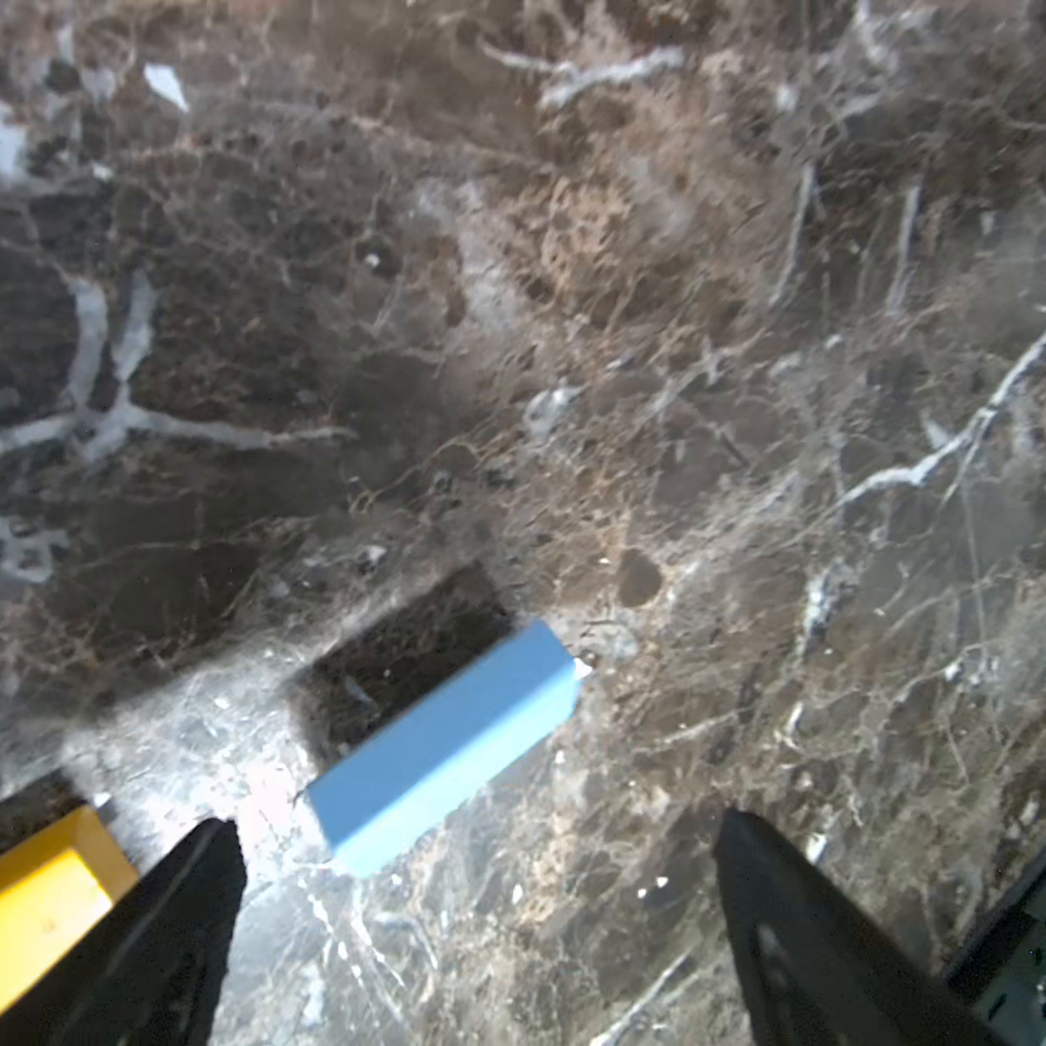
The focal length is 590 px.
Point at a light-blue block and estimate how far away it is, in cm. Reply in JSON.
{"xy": [446, 744], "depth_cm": 11.7}
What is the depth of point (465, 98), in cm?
13.1
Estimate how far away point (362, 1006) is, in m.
0.15
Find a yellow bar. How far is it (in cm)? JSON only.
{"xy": [11, 896], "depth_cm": 9.9}
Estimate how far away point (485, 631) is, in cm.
14.8
